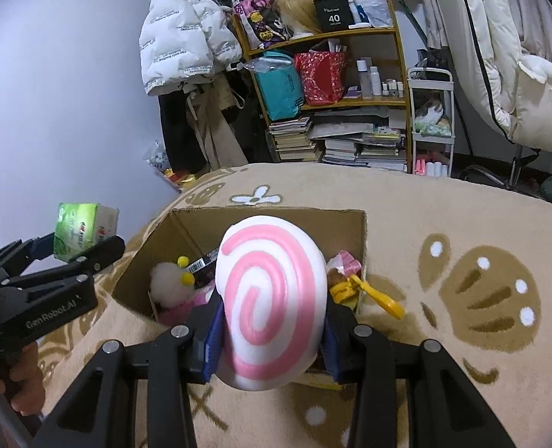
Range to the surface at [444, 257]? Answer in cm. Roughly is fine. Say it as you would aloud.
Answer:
twenty-six centimetres
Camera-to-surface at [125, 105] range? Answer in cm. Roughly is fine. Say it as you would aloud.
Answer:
ninety-nine centimetres
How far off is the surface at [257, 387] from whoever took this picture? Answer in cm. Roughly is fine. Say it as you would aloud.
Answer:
nine centimetres
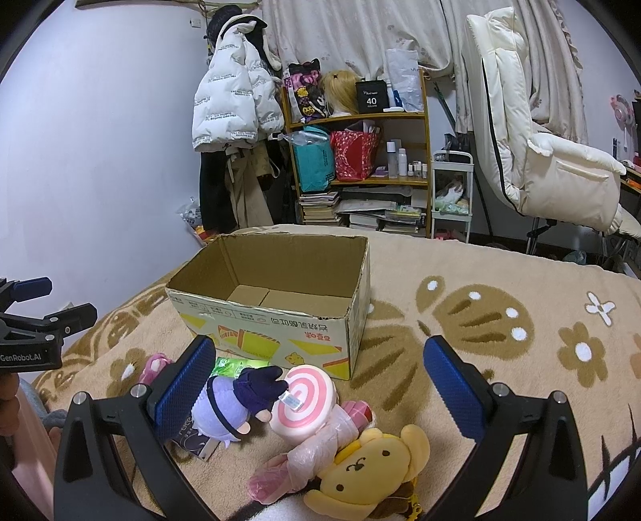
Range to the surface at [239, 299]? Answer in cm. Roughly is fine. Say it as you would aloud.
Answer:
forty-one centimetres
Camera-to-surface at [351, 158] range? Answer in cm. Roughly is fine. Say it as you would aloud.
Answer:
one hundred eleven centimetres
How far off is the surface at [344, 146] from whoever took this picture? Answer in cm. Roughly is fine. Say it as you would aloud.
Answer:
one hundred nine centimetres
